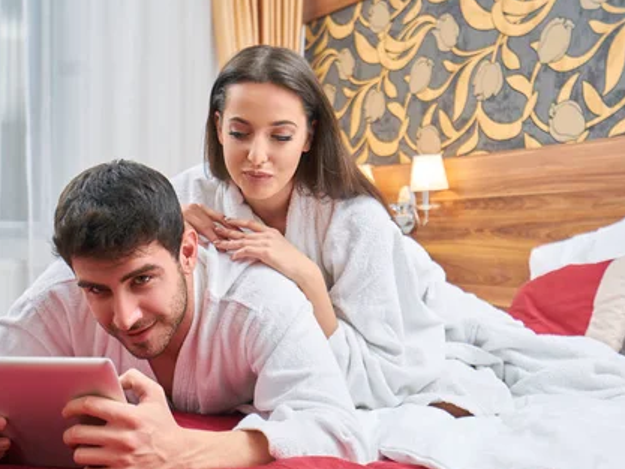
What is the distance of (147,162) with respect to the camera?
4.13m

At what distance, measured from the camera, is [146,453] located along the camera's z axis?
3.40ft

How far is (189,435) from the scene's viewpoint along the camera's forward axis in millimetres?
1111

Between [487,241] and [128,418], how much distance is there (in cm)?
257

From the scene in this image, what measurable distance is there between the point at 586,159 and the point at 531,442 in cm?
189

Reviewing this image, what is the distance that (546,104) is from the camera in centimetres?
314

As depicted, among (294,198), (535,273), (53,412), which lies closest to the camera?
(53,412)

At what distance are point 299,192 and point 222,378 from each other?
566 mm

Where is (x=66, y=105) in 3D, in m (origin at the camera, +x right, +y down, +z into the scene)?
(-1.24, -0.65, 3.76)

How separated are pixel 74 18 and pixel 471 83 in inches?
78.0

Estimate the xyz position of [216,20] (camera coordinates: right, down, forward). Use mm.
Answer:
(-555, -1237, 4364)

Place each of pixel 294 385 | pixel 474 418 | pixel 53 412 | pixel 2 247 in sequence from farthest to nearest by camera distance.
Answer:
pixel 2 247 > pixel 474 418 > pixel 294 385 > pixel 53 412

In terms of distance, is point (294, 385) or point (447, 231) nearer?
point (294, 385)

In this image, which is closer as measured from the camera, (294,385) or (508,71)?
(294,385)

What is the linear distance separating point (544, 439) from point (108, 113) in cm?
315

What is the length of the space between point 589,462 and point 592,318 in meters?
1.19

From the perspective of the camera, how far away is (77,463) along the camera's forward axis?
110 centimetres

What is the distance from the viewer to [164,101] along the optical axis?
13.5 ft

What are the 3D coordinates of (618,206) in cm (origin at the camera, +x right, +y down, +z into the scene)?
(111, -10, 281)

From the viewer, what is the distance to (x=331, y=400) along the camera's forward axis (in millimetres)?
1245

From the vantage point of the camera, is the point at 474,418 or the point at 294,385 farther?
the point at 474,418

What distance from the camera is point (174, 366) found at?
4.77ft

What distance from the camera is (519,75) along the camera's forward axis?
3268 millimetres
